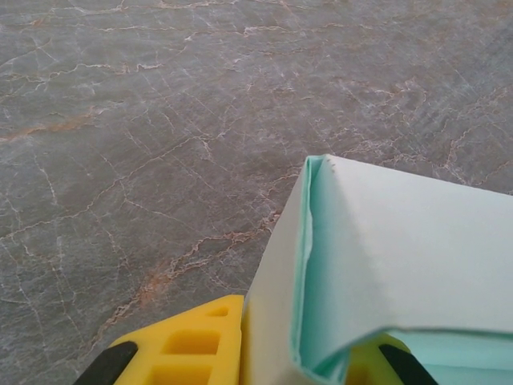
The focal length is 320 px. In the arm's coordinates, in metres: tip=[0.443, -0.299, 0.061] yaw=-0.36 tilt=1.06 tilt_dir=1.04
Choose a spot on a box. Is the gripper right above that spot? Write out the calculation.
Box: at (401, 241)
Where the gripper would land: (256, 310)
Offset right in the picture ≈ 0.031 m
Offset up in the picture ≈ 0.012 m
Picture right, in the arm's axes = (cos(yaw), sin(yaw)) = (cos(-0.36), sin(-0.36)) = (0.936, -0.352)
Picture up, in the arm's axes = (-sin(yaw), cos(yaw)) = (0.352, 0.936)
Move = offset right * picture right + offset up * picture up = 0.031 * (0.936, -0.352) + 0.012 * (0.352, 0.936) = (0.033, 0.000) m
Target = tip + move = (0.443, -0.299) + (0.033, 0.000) = (0.476, -0.299) m
Distance to move = sqrt(0.033^2 + 0.000^2) = 0.033 m
Lined up (within 0.02 m)? 0.033 >= 0.02, so no
